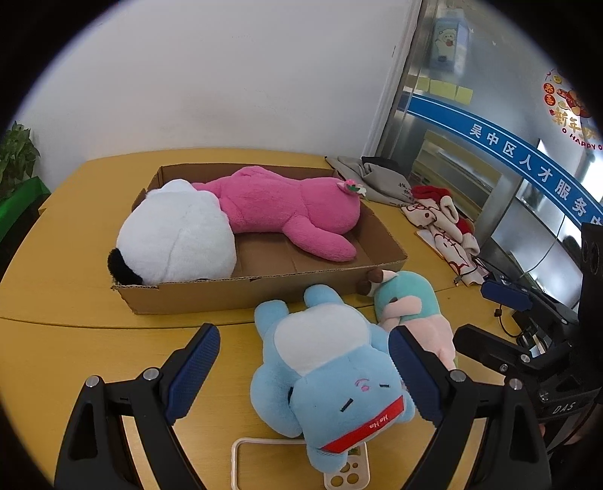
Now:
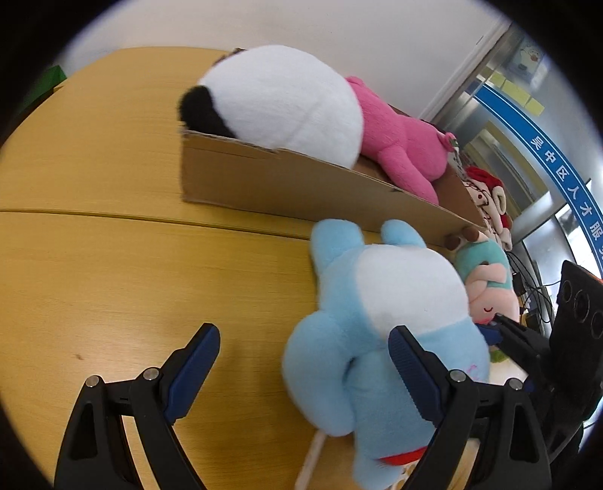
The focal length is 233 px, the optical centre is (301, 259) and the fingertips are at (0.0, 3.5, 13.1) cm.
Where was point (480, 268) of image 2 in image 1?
[388, 306]
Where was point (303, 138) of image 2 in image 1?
[173, 269]
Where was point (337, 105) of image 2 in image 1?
[188, 238]
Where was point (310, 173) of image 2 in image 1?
[188, 289]
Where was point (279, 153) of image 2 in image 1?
[161, 285]
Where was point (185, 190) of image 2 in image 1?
[132, 308]
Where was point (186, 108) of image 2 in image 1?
[112, 266]
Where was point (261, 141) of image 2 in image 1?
[153, 277]
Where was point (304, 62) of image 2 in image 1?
[165, 214]
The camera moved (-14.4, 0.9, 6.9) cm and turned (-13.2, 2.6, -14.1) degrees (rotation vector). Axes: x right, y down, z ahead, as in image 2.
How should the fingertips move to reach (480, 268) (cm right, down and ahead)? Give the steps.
In image 1: (388, 306)
Lens distortion: too large to triangulate
Estimated depth ≈ 23.9 cm
Right of the camera ≈ 23.5 cm
Down from the camera ≈ 1.2 cm
From the fingertips = (right, down, depth) - fingertips = (23.5, 1.2, 23.9) - (0.0, 3.5, 13.1) = (23.5, -2.3, 10.8) cm
Is that point where the fingertips would close? no
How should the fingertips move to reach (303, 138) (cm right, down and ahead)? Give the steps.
In image 1: (173, 269)
Lens distortion: too large to triangulate
Estimated depth ≈ 14.7 cm
Right of the camera ≈ 0.1 cm
Down from the camera ≈ -8.4 cm
From the fingertips = (right, down, depth) - fingertips = (0.1, -8.4, 14.7) - (0.0, 3.5, 13.1) = (0.1, -11.9, 1.6) cm
Is that point where the fingertips would close? no
